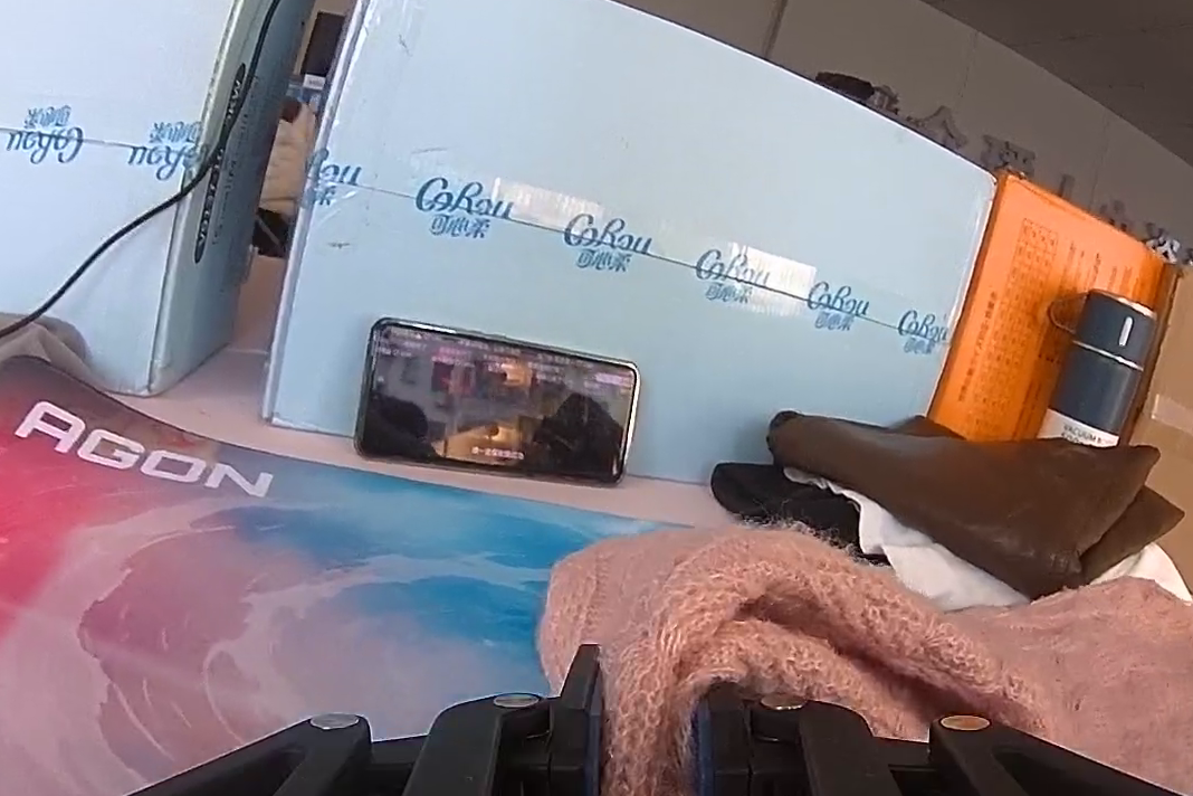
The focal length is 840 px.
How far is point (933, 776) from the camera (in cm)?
9.0
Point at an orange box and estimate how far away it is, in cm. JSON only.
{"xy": [1042, 253], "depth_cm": 62.2}
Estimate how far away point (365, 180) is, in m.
0.41
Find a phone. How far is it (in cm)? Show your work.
Position in the image: (452, 399)
Opposite edges: (487, 469), (508, 340)
Size in the image = √((508 − 487)² + (469 − 340)²) = 131 px
Physical size ≈ 7.4 cm
Depth = focal length × physical size / size in the image = 840 × 7.4 / 131 = 47.5 cm
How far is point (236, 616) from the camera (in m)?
0.25
